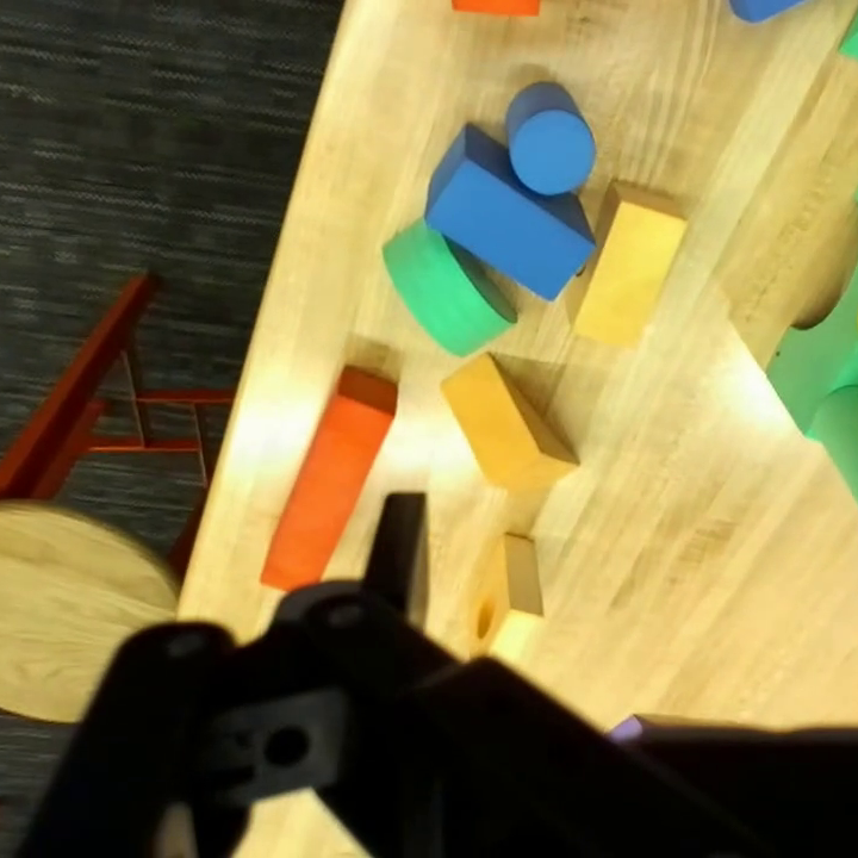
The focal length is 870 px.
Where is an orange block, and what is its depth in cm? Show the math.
Pixel: (362, 403)
Endpoints: (299, 469), (359, 496)
Size in pixels = √((359 − 299)² + (496 − 469)²) = 66 px
Real size ≈ 3.9 cm
Distance = focal length × real size ÷ size in pixels = 870 × 3.9 ÷ 66 = 51.4 cm
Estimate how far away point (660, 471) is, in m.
0.57
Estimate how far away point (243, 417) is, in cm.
54.3
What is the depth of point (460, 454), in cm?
56.3
